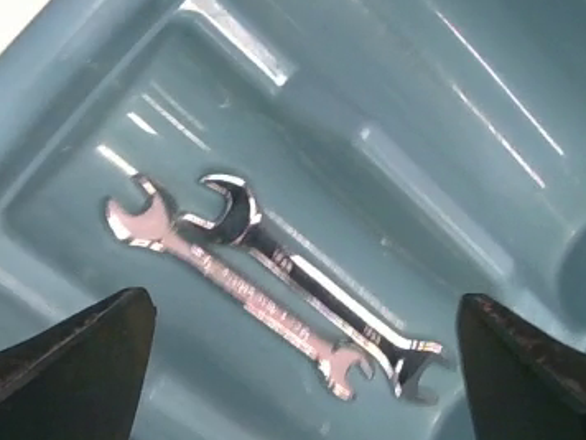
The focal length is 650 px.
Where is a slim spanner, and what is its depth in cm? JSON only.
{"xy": [144, 229], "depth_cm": 28.7}
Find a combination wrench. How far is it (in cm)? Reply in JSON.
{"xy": [404, 356], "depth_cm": 33.5}
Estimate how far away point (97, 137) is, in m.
0.27
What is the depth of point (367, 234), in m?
0.31
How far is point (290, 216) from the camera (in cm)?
30.3
